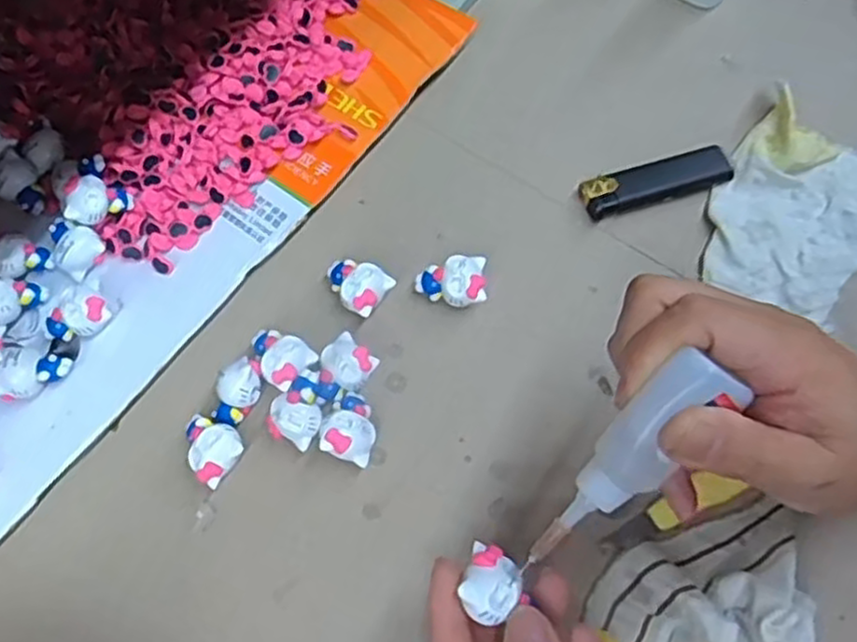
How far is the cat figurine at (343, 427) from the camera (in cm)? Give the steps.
Edge pixels: (360, 395), (334, 457)
Physical span ≈ 3.2 cm
Span in the image = √((360 − 334)² + (457 − 395)²) = 67 px
Focal length ≈ 740 px
Depth = focal length × physical span / span in the image = 740 × 3.2 / 67 = 35.3 cm
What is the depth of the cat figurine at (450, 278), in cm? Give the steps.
Edge pixels: (415, 283), (487, 282)
Physical span ≈ 3.7 cm
Span in the image = √((487 − 415)² + (283 − 282)²) = 72 px
Depth = focal length × physical span / span in the image = 740 × 3.7 / 72 = 38.0 cm
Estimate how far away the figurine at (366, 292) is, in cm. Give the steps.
Edge pixels: (333, 264), (380, 302)
Physical span ≈ 3.1 cm
Span in the image = √((380 − 333)² + (302 − 264)²) = 60 px
Depth = focal length × physical span / span in the image = 740 × 3.1 / 60 = 38.2 cm
